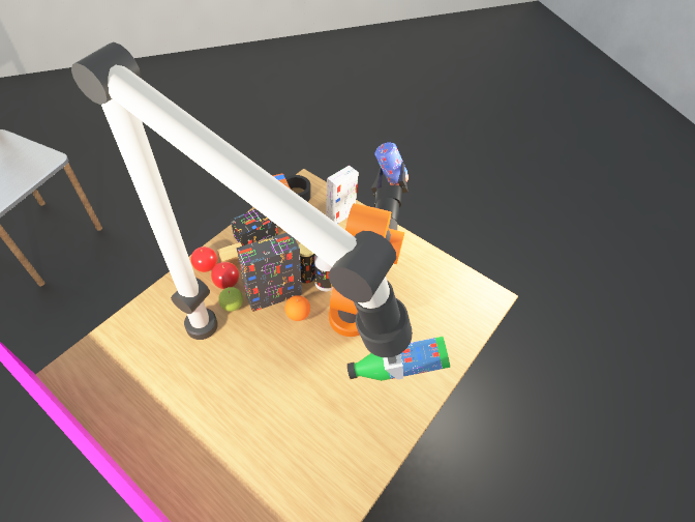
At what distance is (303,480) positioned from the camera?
3.587ft

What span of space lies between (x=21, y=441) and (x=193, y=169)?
1560 millimetres

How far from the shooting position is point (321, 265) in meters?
1.319

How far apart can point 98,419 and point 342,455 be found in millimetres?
588

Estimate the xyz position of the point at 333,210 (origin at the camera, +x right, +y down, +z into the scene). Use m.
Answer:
(-0.045, -0.157, 1.516)

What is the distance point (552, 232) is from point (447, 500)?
1492 millimetres

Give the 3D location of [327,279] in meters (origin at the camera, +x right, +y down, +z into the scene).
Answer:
(-0.058, 0.050, 1.360)

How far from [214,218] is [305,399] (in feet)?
5.062

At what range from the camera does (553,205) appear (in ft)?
8.867

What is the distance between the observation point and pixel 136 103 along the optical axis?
68.4 centimetres

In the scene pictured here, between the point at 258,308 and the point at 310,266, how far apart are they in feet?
0.613

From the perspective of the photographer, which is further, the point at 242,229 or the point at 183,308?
the point at 242,229

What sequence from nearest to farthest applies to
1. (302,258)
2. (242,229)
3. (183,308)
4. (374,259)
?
(374,259) → (183,308) → (302,258) → (242,229)

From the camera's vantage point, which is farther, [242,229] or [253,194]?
[242,229]

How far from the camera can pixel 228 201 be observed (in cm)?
259.3

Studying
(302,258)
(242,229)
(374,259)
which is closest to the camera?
(374,259)

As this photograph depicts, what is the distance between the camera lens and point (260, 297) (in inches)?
51.78

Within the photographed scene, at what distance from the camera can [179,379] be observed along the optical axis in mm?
1221

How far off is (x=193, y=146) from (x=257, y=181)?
107mm

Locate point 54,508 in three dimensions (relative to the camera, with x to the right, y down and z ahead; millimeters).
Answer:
(-1018, 855, 1662)

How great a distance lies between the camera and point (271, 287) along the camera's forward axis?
1.302m

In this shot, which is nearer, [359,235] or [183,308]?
[359,235]

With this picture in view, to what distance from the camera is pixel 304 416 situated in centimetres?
118.1
